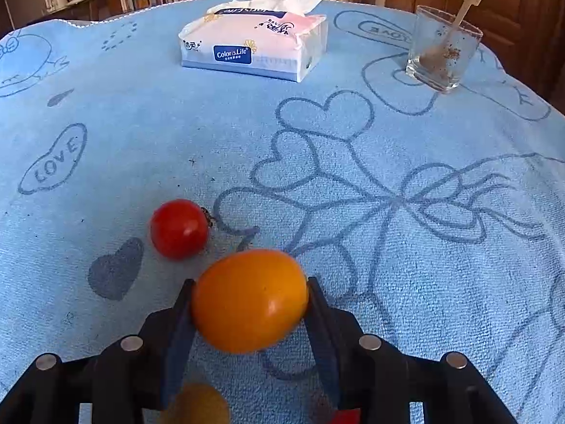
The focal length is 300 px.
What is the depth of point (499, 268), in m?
0.122
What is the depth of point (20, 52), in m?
0.305
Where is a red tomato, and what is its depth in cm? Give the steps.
Position in the image: (179, 223)
Opposite edges: (151, 238), (207, 219)
Size in the image = √((207 − 151)² + (238 − 219)²) = 59 px
Physical size ≈ 2.8 cm
Distance from the camera = focal length × physical size ÷ size in the image = 300 × 2.8 ÷ 59 = 14.2 cm
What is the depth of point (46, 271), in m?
0.142
